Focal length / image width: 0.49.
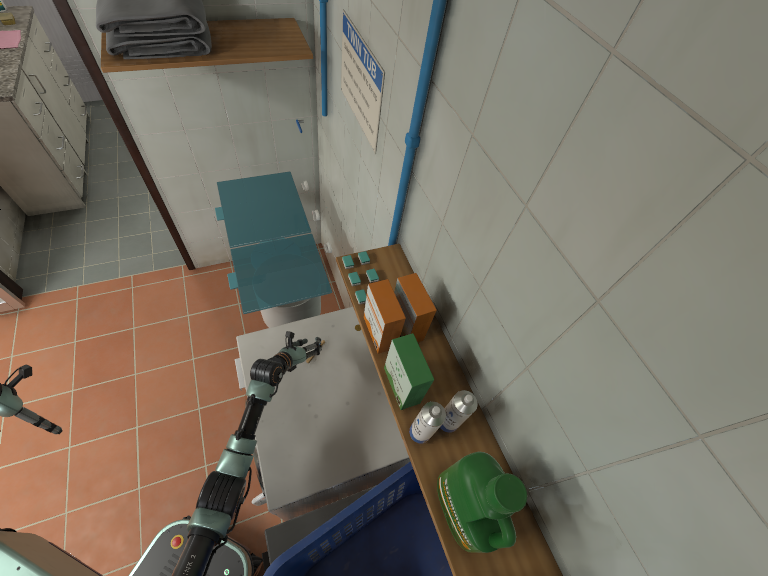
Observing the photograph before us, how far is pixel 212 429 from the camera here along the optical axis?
2.042 meters

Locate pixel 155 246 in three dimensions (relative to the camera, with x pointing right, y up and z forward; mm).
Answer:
(-1549, 281, 2644)

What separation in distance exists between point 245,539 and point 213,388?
0.767 m

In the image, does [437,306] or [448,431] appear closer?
[448,431]

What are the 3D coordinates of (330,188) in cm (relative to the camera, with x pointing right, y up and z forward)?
(-28.9, 53.7, 210.6)

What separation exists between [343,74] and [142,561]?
2.007 metres

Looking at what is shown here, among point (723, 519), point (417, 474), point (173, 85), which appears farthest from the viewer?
point (173, 85)

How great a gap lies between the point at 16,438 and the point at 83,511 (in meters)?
0.534

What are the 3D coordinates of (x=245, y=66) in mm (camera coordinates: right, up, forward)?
(-600, 960, 1690)

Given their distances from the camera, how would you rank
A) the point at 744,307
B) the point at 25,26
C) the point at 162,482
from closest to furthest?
the point at 744,307 < the point at 162,482 < the point at 25,26

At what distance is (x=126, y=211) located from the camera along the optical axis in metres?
2.784

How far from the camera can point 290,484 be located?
3.900 ft

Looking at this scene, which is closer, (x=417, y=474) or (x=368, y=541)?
(x=417, y=474)

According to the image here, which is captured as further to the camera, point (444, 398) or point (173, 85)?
point (173, 85)

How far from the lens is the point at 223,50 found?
1.401 metres

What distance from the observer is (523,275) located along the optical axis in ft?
2.350

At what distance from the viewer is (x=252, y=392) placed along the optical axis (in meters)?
1.055

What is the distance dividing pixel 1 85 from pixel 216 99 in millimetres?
1413

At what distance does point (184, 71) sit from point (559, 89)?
164.6cm

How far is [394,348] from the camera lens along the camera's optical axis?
89.6 cm

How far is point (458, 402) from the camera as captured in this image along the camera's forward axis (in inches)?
32.86

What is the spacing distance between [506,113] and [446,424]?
0.674m

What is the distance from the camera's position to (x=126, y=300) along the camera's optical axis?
7.868 ft
